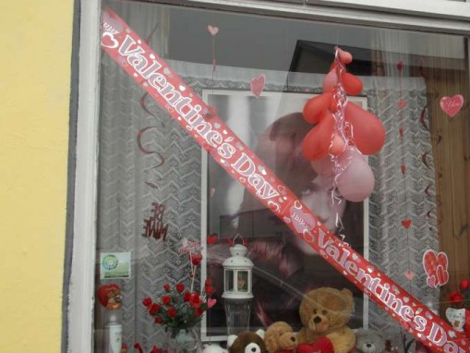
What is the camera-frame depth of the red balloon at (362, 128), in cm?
229.9
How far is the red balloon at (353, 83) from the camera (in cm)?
239.3
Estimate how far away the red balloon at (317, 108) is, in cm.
231.2
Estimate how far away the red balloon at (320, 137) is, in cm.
226.2
